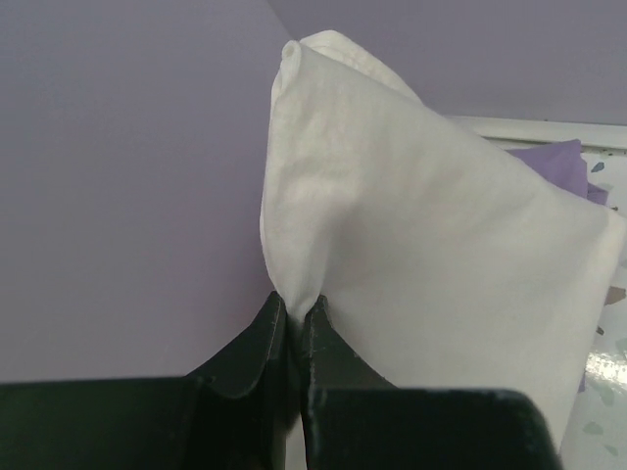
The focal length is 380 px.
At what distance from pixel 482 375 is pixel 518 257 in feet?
0.179

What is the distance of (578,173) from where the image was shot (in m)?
0.266

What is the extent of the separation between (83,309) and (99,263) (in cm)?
3.3

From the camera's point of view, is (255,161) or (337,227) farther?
(255,161)

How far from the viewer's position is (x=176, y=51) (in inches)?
10.80

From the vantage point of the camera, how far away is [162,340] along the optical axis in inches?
12.73

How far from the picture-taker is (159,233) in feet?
0.976

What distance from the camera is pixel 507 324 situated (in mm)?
167

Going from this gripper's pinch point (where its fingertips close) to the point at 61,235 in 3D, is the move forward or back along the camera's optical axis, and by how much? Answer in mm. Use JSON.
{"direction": "forward", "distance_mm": 88}

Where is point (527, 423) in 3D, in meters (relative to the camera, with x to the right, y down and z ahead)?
(0.017, 0.016, 0.032)

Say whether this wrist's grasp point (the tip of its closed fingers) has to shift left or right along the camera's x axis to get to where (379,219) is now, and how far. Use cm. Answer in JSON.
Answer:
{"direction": "right", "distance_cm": 3.1}

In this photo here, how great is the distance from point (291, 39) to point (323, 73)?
0.933 ft

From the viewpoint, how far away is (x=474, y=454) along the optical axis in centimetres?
3.0

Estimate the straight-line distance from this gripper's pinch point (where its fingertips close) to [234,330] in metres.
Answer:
0.276

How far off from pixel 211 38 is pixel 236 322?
0.266 metres

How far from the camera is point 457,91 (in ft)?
1.206

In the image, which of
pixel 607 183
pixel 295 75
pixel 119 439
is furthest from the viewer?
pixel 607 183

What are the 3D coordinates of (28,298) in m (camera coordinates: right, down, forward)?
(-0.176, 0.036, 0.229)

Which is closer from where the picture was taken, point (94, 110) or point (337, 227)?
point (337, 227)

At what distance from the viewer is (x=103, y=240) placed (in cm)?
26.0

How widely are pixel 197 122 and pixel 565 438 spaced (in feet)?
1.227

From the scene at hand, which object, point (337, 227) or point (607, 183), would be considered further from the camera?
point (607, 183)

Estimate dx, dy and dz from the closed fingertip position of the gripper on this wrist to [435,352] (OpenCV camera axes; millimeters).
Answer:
(57, 24, 12)

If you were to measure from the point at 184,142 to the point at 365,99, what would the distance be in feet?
0.676

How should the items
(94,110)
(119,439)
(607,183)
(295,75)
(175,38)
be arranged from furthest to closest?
1. (607,183)
2. (175,38)
3. (94,110)
4. (295,75)
5. (119,439)

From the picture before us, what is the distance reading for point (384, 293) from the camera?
0.496 ft

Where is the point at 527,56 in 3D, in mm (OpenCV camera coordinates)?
(161, -141, 292)
